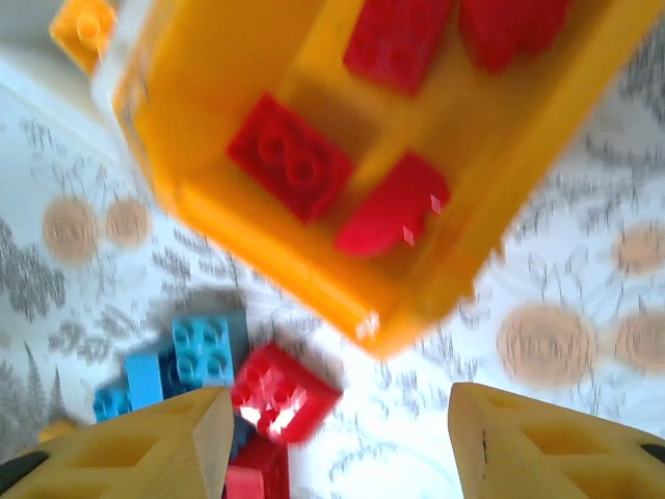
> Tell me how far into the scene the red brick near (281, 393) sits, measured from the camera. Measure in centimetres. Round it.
19 centimetres.
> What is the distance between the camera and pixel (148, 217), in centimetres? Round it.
22 centimetres.
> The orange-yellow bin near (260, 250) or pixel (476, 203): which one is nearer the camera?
Pixel (476, 203).
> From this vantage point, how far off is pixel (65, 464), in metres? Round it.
0.06 metres.
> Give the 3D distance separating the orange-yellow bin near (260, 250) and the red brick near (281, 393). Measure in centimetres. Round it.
7 centimetres.
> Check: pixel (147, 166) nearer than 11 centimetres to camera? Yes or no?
No.
